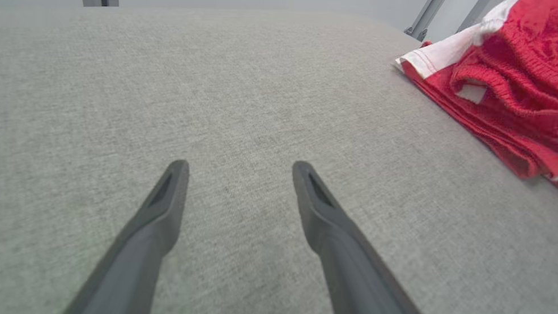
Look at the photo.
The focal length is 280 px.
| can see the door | No |
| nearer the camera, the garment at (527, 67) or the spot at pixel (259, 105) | The spot at pixel (259, 105) |
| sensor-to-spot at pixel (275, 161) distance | 15 centimeters |
